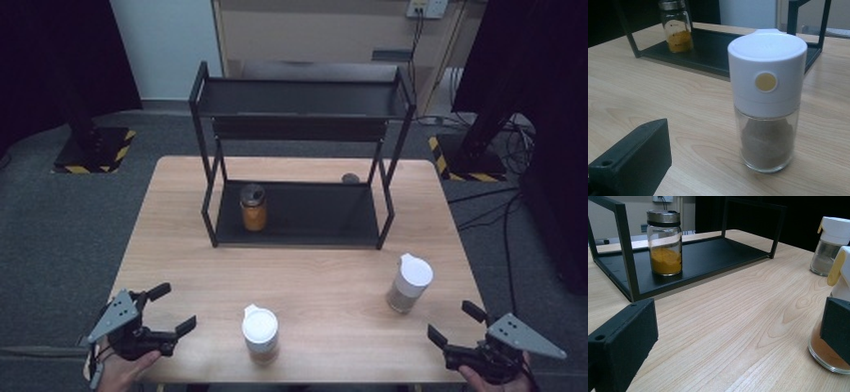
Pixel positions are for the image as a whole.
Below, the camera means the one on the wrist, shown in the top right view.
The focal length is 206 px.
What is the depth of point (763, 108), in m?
0.169
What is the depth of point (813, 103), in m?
0.338
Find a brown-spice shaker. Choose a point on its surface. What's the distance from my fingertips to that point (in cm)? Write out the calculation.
Where the fingertips would meet: pixel (759, 125), depth ≈ 11.2 cm
Brown-spice shaker: pixel (767, 100), depth ≈ 16.4 cm
Ahead = object depth - fingertip depth = 16.4 - 11.2 = 5.2 cm
Right of the fingertips ≈ 1.1 cm
Down from the fingertips ≈ -1.7 cm
Total distance = √(ahead² + right² + down²) = √(5.2² + 1.1² + (-1.7)²) = 5.6 cm
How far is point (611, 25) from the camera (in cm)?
98.5
